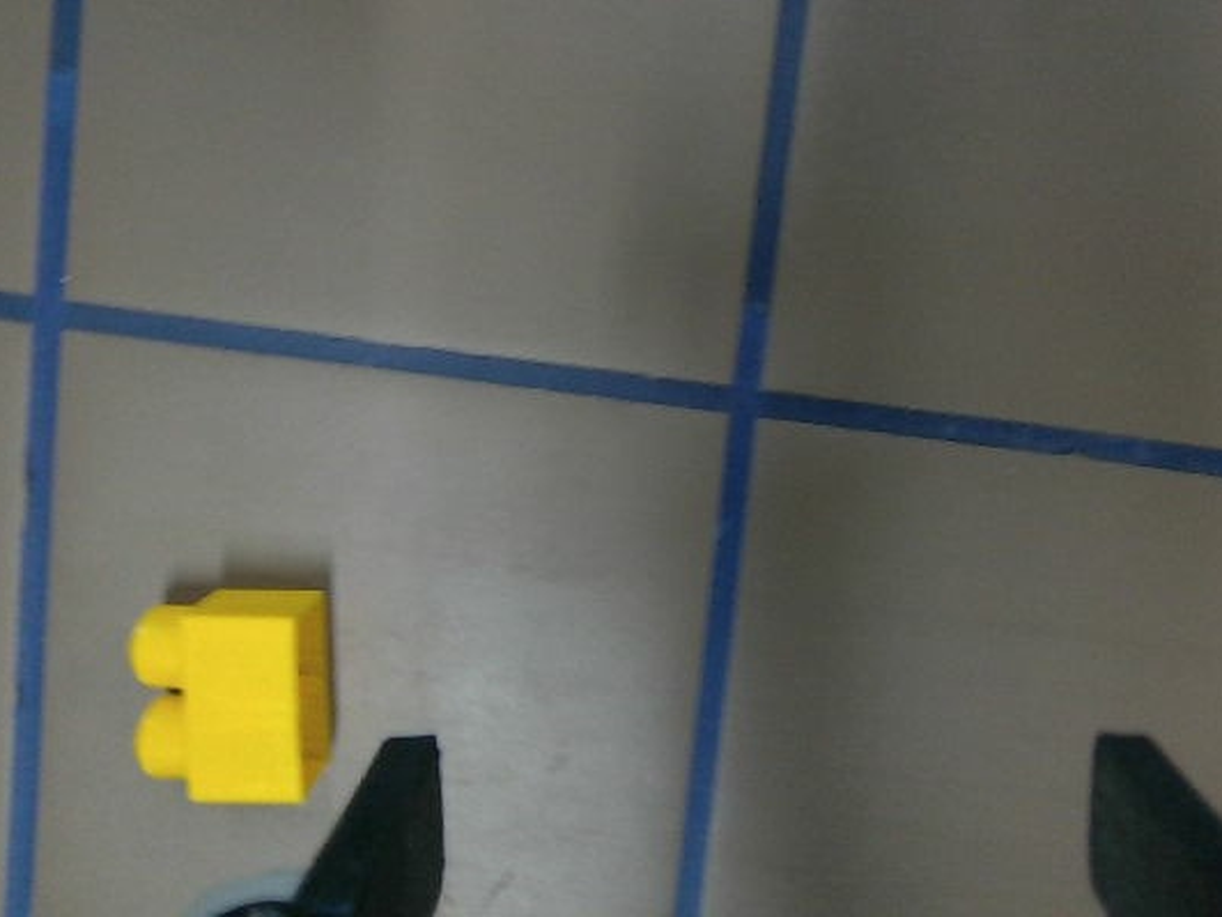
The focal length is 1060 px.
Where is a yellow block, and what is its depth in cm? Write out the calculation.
Position in the image: (242, 731)
Endpoints: (229, 589), (229, 800)
Size in the image = 800 - 589 = 211 px
True size ≈ 6.6 cm
Distance = focal length × true size / size in the image = 1060 × 6.6 / 211 = 33.2 cm
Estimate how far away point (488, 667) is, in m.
0.355
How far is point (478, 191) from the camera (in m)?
0.339
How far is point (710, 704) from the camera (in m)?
0.356
